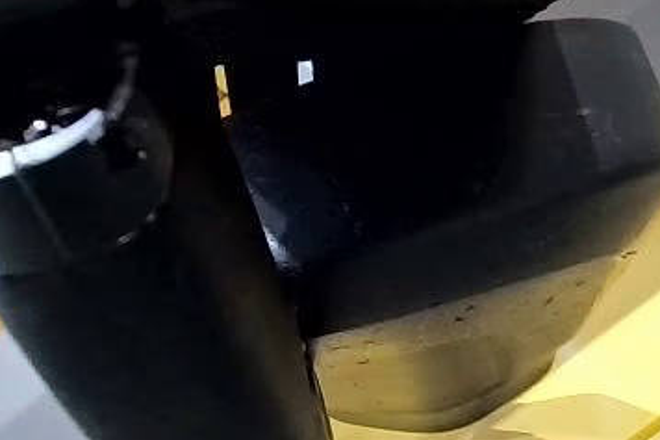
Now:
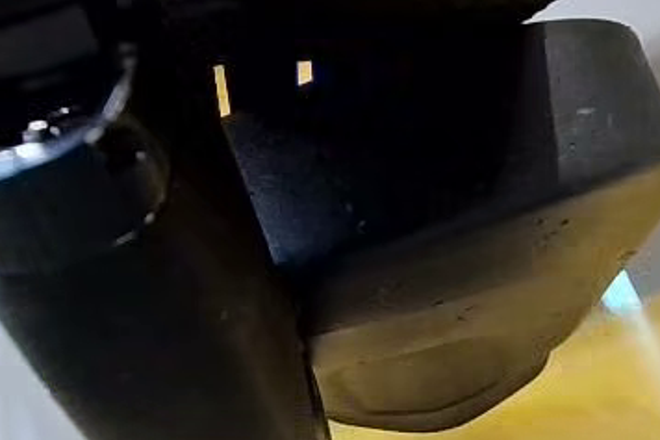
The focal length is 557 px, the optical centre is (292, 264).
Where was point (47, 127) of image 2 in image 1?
on the gripper
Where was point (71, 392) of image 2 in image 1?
on the gripper
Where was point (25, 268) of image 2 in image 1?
on the gripper
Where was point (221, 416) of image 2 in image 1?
on the gripper
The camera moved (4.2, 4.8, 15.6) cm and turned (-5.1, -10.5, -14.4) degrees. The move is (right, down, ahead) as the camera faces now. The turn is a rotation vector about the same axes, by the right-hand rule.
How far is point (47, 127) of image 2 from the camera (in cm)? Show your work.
Match in image 1: it moves with the camera, so can't triangulate
Depth ≈ 5.3 cm
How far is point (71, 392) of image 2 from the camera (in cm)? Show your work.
Match in image 1: it moves with the camera, so can't triangulate
Depth ≈ 6.3 cm
